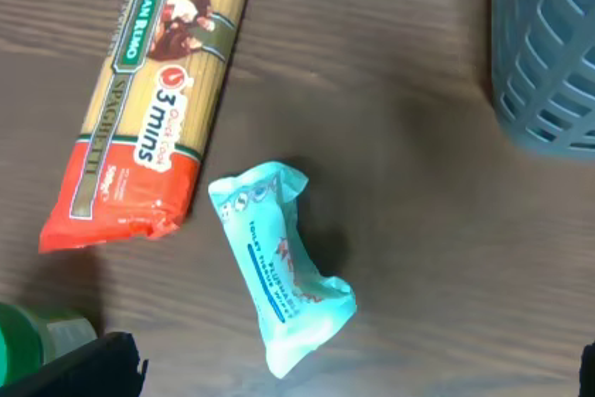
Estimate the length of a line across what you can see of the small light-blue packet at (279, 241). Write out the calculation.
Actual span ~ 11.6 cm
Opposite edges: (254, 166), (316, 347)
Apparent span = sqrt((316 - 254)**2 + (347 - 166)**2) = 191 px
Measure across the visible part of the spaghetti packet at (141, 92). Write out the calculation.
Actual span ~ 8.6 cm
Opposite edges: (98, 78), (215, 118)
Apparent span = sqrt((215 - 98)**2 + (118 - 78)**2) = 124 px
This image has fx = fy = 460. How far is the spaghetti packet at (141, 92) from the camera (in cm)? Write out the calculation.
Depth = focal length * actual span / apparent span = 460 * 8.6 / 124 = 31.9 cm
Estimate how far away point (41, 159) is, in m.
0.330
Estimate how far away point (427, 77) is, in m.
0.347
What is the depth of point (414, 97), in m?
0.342
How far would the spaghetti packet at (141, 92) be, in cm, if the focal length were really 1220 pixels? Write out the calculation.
Depth = focal length * actual span / apparent span = 1220 * 8.6 / 124 = 84.6 cm
